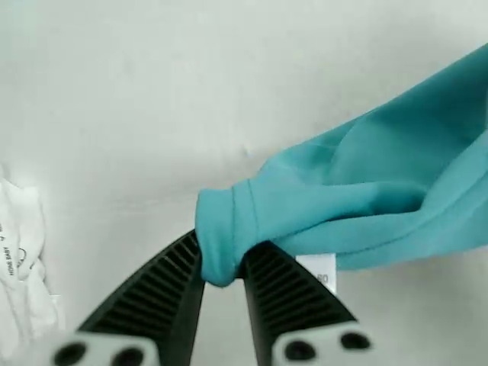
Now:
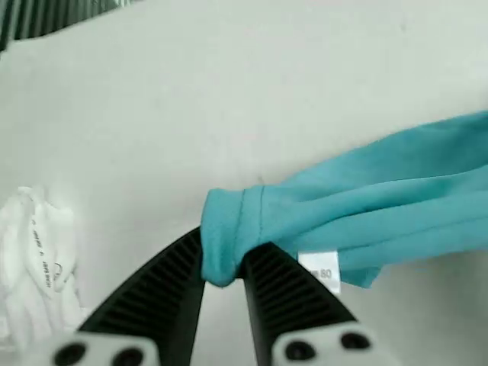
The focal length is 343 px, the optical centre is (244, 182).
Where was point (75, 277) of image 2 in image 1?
[43, 263]
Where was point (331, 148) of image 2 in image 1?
[323, 120]
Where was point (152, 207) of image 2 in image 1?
[125, 186]
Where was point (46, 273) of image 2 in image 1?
[8, 259]
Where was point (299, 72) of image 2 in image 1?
[288, 33]
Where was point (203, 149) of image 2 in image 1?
[181, 120]
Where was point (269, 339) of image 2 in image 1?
on the gripper
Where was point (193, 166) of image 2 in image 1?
[170, 140]
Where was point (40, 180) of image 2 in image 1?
[0, 155]
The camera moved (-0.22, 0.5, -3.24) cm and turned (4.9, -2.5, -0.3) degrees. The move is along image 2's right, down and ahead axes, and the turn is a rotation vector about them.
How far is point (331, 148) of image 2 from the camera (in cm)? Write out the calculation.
Match in image 1: (323, 120)
Lens distortion: small
With the camera's turn undone = (323, 120) rotated by (-4.9, 2.5, 0.3) degrees = (338, 150)
Disparity in x = 338 − 331 = 7 px, too small to triangulate
Estimated depth ≈ 32.9 cm
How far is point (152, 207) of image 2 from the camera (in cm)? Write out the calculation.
Match in image 1: (125, 186)
Lens distortion: small
With the camera's turn undone = (125, 186) rotated by (-4.9, 2.5, 0.3) degrees = (141, 215)
Disparity in x = 141 − 152 = -11 px
Pixels from centre = 141 − 244 = -103 px
Depth = (focal length × move right − pixels from centre × move ahead) / disparity = (343 × (-0.22) − (-103) × (-3.24)) / (-11) = (-75.46 − 333.72) / (-11) = -409.18 / (-11) = 37.2 cm
